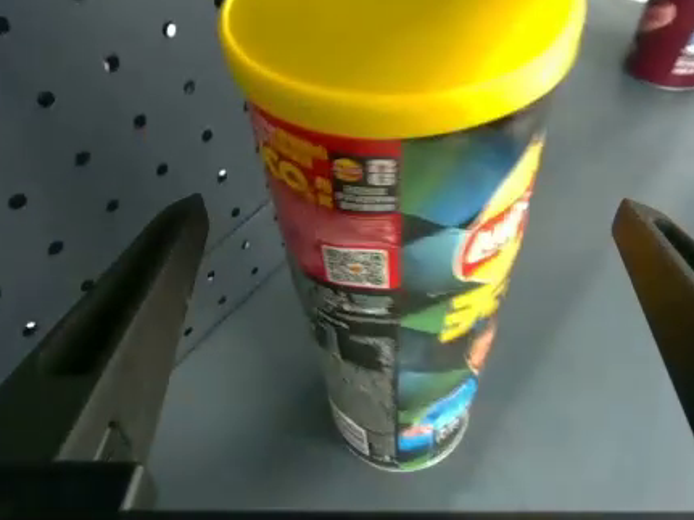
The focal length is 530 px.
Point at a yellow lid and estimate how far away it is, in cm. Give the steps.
Pixel: (398, 37)
Edges: (221, 39), (578, 39)
Span in pixels = 578 - 221 = 357 px
True span: about 6.5 cm
Distance from the camera = focal length * true span / span in pixels = 530 * 6.5 / 357 = 9.6 cm
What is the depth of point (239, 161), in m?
0.250
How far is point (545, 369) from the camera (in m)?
0.266
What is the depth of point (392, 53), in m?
0.090
